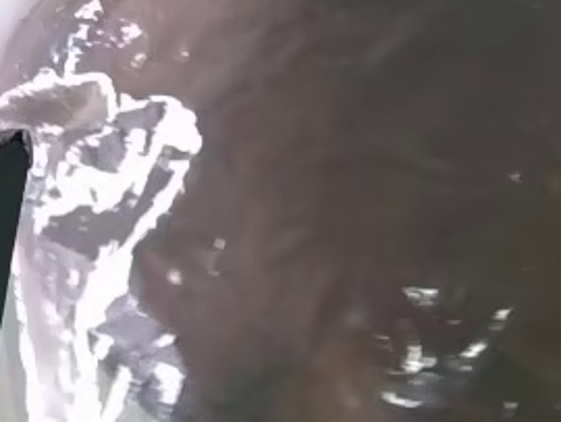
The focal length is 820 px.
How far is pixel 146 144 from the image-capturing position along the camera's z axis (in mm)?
133

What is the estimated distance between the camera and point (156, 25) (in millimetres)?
142

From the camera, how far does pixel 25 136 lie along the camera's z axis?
0.099m

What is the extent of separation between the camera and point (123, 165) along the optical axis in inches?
5.20

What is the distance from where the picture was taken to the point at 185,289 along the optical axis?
12.3 centimetres

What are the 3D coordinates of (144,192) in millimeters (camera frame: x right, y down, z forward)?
(-22, -3, 130)

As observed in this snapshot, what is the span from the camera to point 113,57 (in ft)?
0.467

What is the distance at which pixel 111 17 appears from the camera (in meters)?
0.146

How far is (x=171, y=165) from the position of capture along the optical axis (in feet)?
0.429

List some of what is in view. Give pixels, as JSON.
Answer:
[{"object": "cap", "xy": [406, 140]}]

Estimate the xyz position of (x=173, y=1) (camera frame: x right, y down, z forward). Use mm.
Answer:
(-19, -38, 144)
